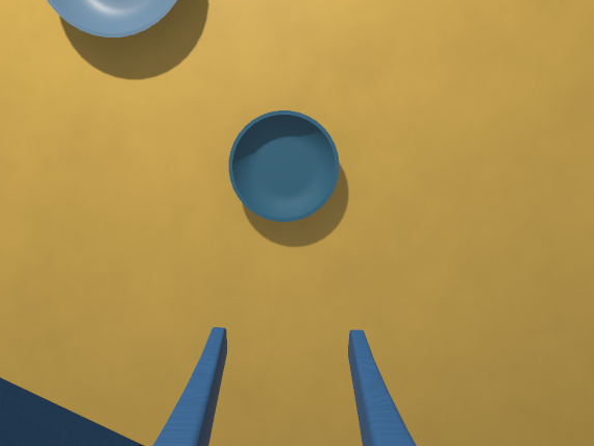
The z-distance from the camera to the bowl at column 283, row 166 is 0.34 m.
Along the camera's viewing axis, point column 231, row 370 is 0.37 m out.
The estimated depth of point column 469, row 42 from the camera is 0.32 m.
Looking through the camera, point column 288, row 188 is about 0.34 m away.
Point column 87, row 207 and point column 231, row 370 sit about 0.18 m from each other.
The depth at point column 87, row 207 is 0.35 m.
Point column 55, row 299 is at a depth of 0.36 m.
Along the camera's viewing axis, point column 563, row 395 is 0.36 m out.
